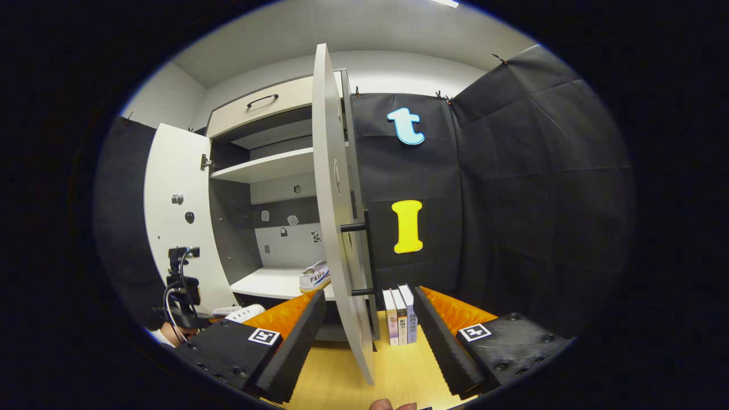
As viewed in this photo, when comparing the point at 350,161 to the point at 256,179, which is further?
the point at 256,179

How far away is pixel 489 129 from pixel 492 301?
1116 mm

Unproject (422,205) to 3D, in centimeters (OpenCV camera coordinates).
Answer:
(32.8, -2.7, 102.2)

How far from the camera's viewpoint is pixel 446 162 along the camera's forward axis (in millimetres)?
1034

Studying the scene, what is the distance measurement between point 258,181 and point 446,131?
1160 millimetres

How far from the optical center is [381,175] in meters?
0.993

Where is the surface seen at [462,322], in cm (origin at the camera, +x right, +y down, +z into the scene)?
(5.5, 7.3, 7.4)

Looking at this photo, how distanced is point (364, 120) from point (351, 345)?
1139 millimetres

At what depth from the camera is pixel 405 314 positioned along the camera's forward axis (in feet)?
1.714

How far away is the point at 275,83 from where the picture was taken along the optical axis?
418 mm

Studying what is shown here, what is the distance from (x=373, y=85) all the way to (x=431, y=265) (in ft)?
4.726

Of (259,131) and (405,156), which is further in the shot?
(405,156)

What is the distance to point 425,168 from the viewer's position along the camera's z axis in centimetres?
102.1

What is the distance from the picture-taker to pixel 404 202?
101.1cm

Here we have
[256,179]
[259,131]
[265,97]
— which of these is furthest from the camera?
[256,179]

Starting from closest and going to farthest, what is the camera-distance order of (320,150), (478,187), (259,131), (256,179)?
1. (320,150)
2. (259,131)
3. (256,179)
4. (478,187)

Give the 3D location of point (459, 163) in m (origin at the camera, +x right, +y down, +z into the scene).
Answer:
(0.616, -0.345, 1.056)

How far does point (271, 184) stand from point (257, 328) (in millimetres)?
787

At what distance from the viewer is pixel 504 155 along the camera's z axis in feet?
2.267

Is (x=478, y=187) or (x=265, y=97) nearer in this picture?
(x=265, y=97)

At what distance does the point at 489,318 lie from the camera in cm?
6.9

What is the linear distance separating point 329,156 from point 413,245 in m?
0.947

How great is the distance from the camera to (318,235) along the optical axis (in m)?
0.742
